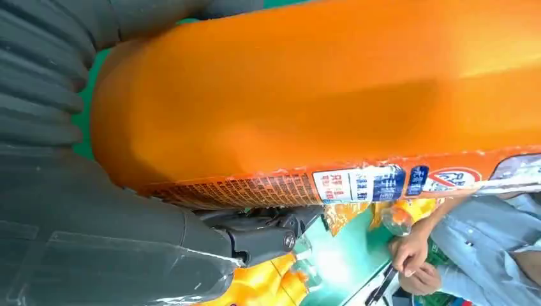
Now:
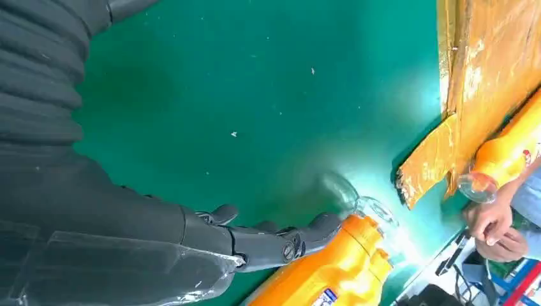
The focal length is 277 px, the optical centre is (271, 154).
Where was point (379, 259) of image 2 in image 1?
[297, 281]
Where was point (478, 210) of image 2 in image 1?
[400, 243]
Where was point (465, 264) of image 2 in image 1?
[395, 296]
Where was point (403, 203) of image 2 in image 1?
[327, 228]
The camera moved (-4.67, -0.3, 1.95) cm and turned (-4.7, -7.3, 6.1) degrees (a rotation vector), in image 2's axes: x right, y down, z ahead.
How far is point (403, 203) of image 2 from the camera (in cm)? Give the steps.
Match in image 1: (327, 228)
Lens distortion: small
With the camera's turn undone = (327, 228) rotated by (4.7, 7.3, -6.1) degrees = (370, 198)
Parallax in x = 370 - 403 = -33 px
Pixels from centre = 370 - 271 = 99 px
Depth = (focal length × move right - pixels from centre × move ahead) / parallax = (277 × (-4.67) - 99 × 1.95) / (-33) = (-1293.59 - 193.05) / (-33) = -1486.64 / (-33) = 45.0 cm
